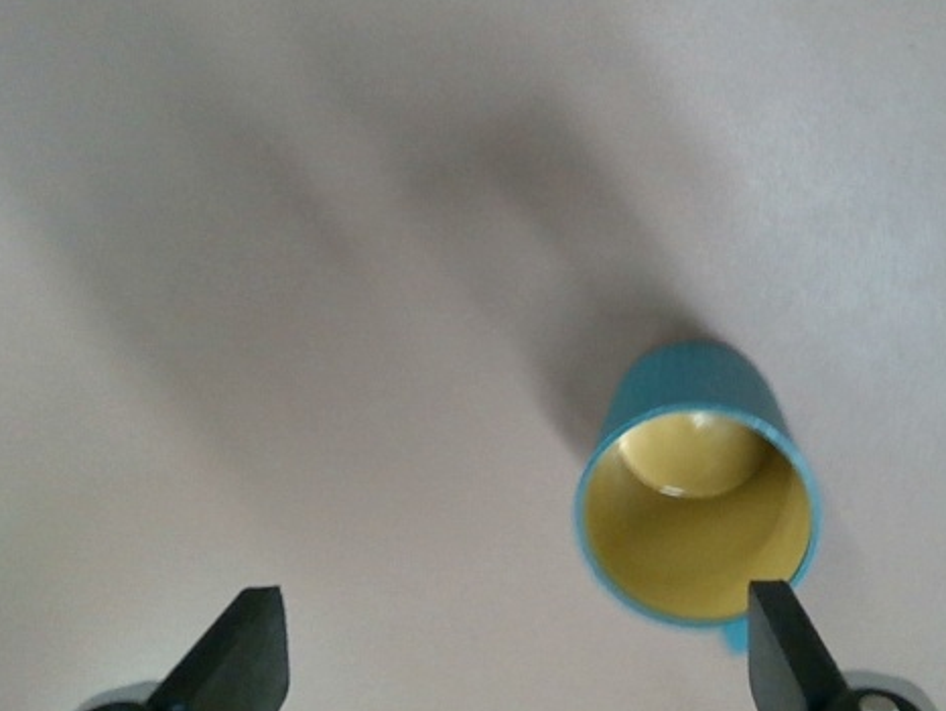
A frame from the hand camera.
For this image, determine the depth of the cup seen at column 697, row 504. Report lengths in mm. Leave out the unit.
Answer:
334
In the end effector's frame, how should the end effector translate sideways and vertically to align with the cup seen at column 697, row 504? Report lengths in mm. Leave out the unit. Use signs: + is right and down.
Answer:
67, 43
